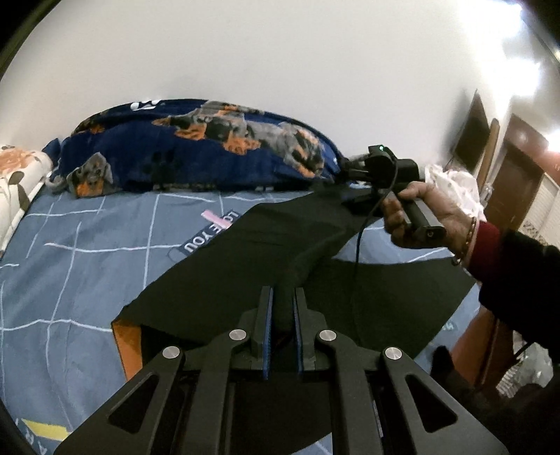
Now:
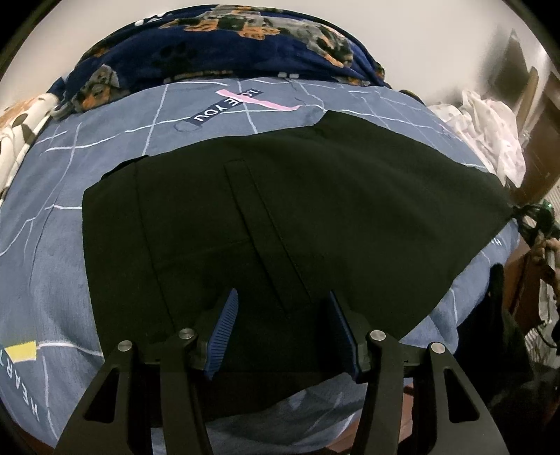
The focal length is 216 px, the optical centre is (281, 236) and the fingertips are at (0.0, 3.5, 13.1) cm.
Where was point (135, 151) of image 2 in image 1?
[136, 280]
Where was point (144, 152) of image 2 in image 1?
[144, 283]
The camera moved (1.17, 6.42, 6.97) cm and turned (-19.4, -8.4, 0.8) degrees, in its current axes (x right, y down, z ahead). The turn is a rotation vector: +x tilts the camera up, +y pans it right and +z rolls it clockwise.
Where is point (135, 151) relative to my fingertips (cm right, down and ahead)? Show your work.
Same point in image 1: (136, 280)
Lens distortion: too large to triangulate
Estimated depth ≈ 17.7 cm
Right of the camera ≈ -15.4 cm
Down from the camera ≈ -9.0 cm
From the fingertips = (right, down, depth) - fingertips = (-15.4, -9.0, 17.7) - (0.0, 3.5, 13.1) = (-15.4, -12.5, 4.6) cm
Between the fingers? no
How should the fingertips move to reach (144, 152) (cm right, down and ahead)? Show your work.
Same point in image 1: (144, 283)
Lens distortion: too large to triangulate
Estimated depth ≈ 17.9 cm
Right of the camera ≈ -14.3 cm
Down from the camera ≈ -8.8 cm
From the fingertips = (right, down, depth) - fingertips = (-14.3, -8.8, 17.9) - (0.0, 3.5, 13.1) = (-14.3, -12.3, 4.8) cm
Between the fingers? no
